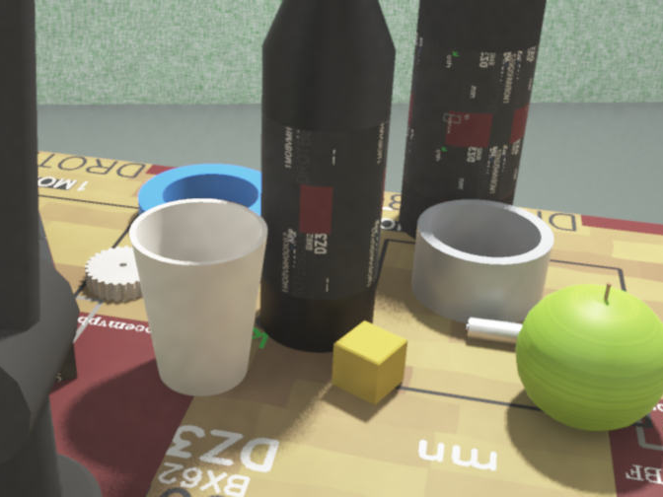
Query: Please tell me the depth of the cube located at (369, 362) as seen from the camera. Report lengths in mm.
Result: 515 millimetres.
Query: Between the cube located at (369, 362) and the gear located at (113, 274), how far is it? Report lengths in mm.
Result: 203 millimetres.
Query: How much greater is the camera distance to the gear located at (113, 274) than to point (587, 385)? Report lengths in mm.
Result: 136 millimetres.
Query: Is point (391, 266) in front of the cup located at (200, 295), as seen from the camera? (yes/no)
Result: No.
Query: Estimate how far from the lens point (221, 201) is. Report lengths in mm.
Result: 533 millimetres.
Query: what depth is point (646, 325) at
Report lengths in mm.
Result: 486 millimetres.
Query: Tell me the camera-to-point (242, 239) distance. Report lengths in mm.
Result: 533 millimetres.
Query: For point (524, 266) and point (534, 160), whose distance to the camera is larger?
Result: Point (534, 160).
